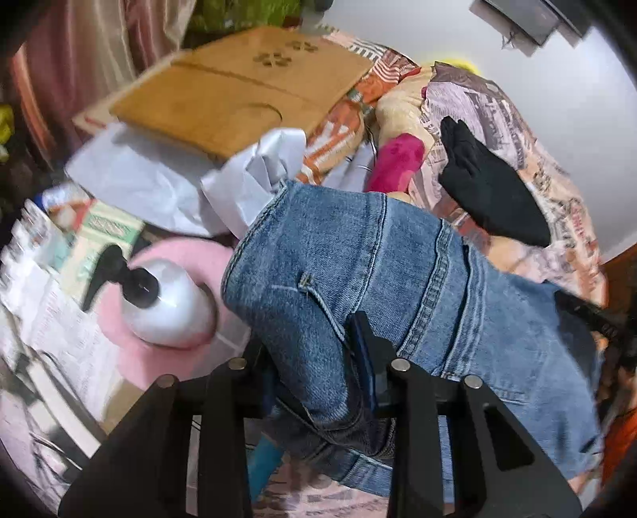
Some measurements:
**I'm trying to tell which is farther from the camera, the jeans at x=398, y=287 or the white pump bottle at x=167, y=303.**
The white pump bottle

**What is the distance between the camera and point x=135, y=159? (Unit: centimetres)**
28.7 centimetres

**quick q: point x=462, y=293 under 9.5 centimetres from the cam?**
No

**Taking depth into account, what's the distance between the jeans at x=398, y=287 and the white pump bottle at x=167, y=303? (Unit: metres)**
0.157 metres

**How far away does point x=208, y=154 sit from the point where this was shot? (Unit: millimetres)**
244 millimetres

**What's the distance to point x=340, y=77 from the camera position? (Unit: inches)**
15.1 inches

